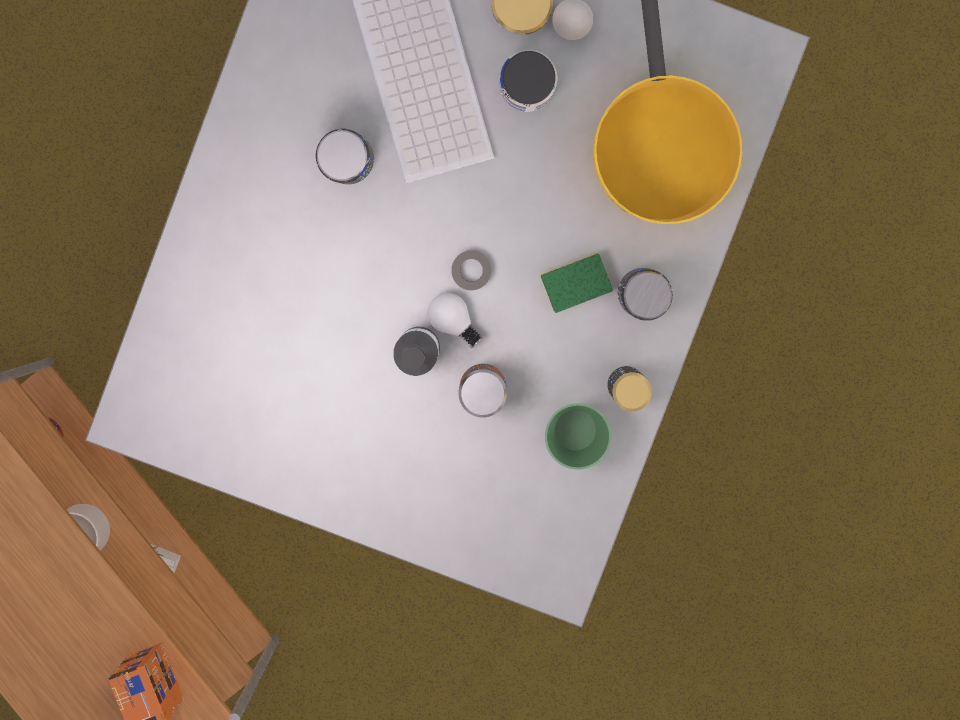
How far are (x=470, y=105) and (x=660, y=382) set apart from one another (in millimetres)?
472

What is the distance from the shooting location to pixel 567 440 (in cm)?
303.1

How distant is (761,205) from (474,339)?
1085 mm

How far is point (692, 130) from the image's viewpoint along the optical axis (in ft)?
9.848

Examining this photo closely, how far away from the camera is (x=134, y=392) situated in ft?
9.951

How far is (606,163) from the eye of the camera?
3005 millimetres

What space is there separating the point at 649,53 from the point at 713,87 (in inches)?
6.19

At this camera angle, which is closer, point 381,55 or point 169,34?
point 381,55

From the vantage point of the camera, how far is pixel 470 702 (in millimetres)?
3967

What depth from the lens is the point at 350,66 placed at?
300.2 cm

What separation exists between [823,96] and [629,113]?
0.992 meters

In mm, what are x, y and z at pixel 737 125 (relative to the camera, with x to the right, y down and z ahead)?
(347, -316, 2891)

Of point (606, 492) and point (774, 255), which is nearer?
point (606, 492)

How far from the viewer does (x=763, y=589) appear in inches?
155.56

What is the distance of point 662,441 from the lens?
3934 millimetres

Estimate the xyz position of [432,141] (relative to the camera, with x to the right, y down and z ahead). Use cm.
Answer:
(-6.6, -30.5, 299.4)
